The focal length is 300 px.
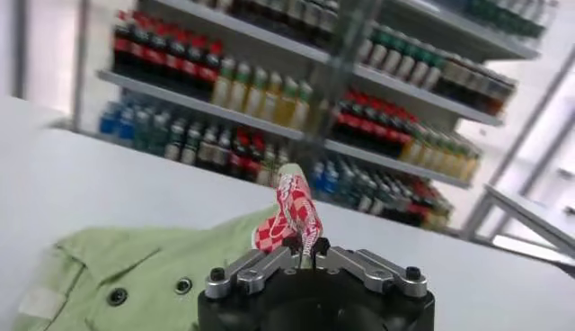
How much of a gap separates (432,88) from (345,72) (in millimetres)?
529

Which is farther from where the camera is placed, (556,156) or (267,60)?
(556,156)

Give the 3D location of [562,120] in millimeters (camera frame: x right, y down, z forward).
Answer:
(2047, -366, 2186)

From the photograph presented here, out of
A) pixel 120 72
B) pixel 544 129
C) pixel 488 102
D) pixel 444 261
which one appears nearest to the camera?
pixel 444 261

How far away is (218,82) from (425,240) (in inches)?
39.98

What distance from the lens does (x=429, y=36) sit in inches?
61.34

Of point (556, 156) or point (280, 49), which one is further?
point (556, 156)

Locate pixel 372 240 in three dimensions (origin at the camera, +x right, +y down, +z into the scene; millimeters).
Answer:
(151, 125, 529)

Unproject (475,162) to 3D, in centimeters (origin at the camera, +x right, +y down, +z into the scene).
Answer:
(99.0, -4.2, 154.9)

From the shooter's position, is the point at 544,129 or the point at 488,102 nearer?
the point at 488,102

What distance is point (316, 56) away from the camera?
126.4 cm

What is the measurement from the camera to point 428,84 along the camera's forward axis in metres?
1.398

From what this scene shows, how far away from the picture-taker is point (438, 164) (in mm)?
1530

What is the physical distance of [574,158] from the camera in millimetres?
2325

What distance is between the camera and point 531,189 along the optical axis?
236.7cm

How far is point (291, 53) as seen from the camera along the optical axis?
1530mm

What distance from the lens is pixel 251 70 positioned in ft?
4.274

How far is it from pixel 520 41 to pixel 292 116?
1167mm

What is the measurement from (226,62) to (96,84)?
82.9 cm

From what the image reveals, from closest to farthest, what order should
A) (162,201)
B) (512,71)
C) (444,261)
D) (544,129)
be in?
1. (162,201)
2. (444,261)
3. (512,71)
4. (544,129)

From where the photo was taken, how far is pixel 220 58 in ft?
4.093

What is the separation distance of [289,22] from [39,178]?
1126 mm

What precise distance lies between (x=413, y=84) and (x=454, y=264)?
3.482 feet
